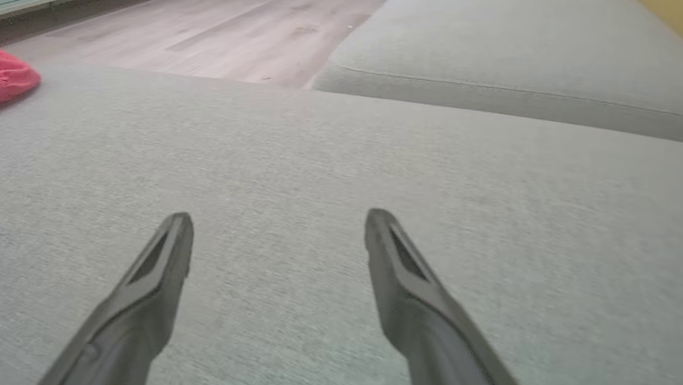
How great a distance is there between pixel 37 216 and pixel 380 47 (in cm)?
54.0

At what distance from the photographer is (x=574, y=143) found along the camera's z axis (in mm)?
356

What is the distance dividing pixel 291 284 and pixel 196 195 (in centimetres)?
9.6

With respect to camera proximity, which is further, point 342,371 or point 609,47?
point 609,47

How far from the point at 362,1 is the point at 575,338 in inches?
110.61

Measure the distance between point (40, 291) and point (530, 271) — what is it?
246mm

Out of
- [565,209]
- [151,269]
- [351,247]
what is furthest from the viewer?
[565,209]

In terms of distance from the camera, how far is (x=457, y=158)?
1.045 feet

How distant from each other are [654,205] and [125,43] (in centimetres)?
210.2

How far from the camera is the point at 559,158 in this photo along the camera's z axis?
330 millimetres

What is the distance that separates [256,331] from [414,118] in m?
0.254

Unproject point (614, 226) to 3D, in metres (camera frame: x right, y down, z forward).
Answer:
(0.151, 0.019, 0.262)

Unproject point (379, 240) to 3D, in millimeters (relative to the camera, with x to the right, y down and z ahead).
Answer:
(8, 11, 100)

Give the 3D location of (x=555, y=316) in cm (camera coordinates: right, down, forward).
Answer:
(9.4, 5.5, 20.6)

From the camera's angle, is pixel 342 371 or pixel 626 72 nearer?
pixel 342 371

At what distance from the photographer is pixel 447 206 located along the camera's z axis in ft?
0.870

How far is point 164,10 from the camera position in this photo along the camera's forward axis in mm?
2471

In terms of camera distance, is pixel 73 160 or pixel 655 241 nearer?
pixel 655 241

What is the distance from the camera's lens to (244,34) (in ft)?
6.703

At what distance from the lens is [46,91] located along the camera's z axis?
0.415 meters

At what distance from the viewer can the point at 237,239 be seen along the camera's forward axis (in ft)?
0.757

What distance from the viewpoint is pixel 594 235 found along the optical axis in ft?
0.832

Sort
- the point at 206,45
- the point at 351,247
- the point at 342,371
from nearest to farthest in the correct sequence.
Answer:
the point at 342,371, the point at 351,247, the point at 206,45
